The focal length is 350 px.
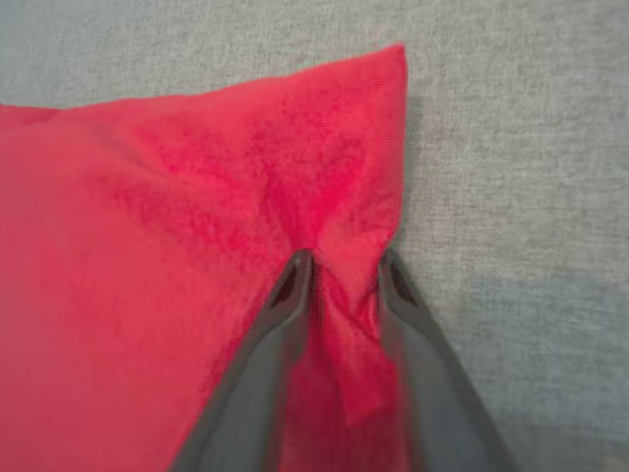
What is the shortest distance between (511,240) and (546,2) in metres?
0.067

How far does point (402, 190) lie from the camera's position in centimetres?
9.5

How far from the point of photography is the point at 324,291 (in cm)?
9.5

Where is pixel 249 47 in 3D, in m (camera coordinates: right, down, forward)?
(-0.024, -0.070, 0.127)

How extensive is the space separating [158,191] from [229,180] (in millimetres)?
25

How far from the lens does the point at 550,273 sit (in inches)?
3.21

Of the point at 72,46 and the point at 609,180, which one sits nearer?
the point at 609,180

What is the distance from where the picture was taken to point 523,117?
8.7 centimetres

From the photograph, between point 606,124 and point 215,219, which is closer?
point 606,124

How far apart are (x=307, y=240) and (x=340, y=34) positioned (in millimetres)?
70

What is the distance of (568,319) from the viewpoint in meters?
0.079

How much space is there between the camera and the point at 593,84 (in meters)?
0.080

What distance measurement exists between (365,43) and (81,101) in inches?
5.69

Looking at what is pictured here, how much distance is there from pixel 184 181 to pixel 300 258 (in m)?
0.050

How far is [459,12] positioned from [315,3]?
50 mm

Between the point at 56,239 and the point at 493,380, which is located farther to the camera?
the point at 56,239

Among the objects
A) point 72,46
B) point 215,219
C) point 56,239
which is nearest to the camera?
point 215,219

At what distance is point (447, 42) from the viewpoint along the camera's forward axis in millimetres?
97

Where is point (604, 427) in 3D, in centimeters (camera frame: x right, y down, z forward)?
(6.8, 4.5, 7.5)

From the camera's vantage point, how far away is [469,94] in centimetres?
9.3

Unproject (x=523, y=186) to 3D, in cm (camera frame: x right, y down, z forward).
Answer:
(5.4, -1.3, 8.5)

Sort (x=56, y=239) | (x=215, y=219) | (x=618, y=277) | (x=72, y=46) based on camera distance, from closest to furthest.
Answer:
(x=618, y=277)
(x=215, y=219)
(x=56, y=239)
(x=72, y=46)

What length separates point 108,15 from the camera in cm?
16.9
